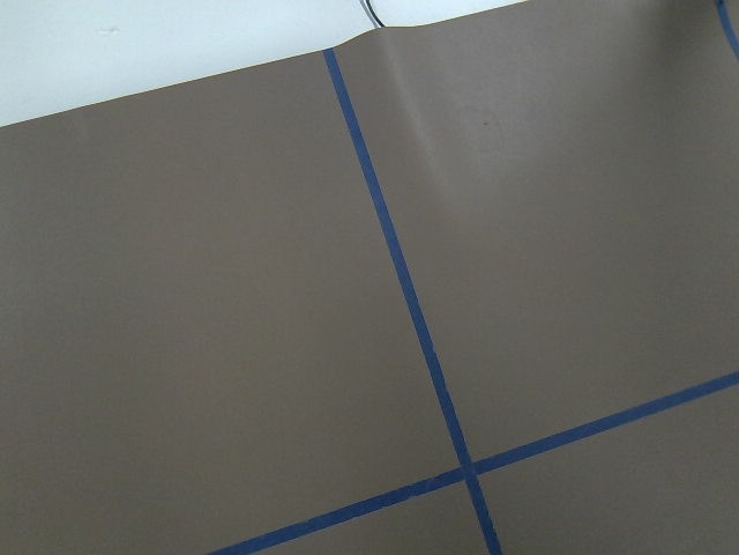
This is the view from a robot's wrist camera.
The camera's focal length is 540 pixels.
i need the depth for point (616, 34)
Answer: Roughly 52.9 centimeters.
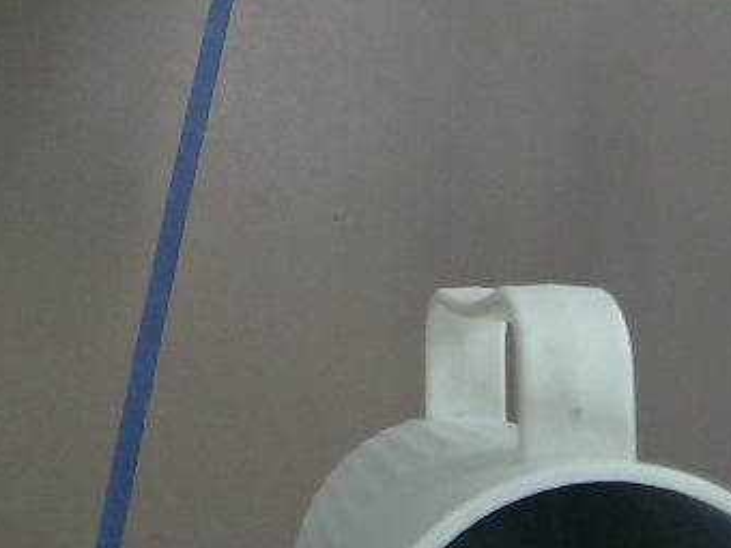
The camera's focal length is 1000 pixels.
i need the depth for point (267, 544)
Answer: Roughly 41.0 centimeters.
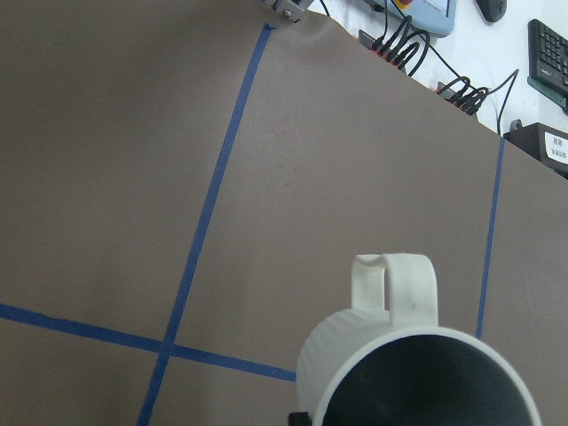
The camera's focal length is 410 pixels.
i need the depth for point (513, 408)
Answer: Roughly 14.7 centimeters.
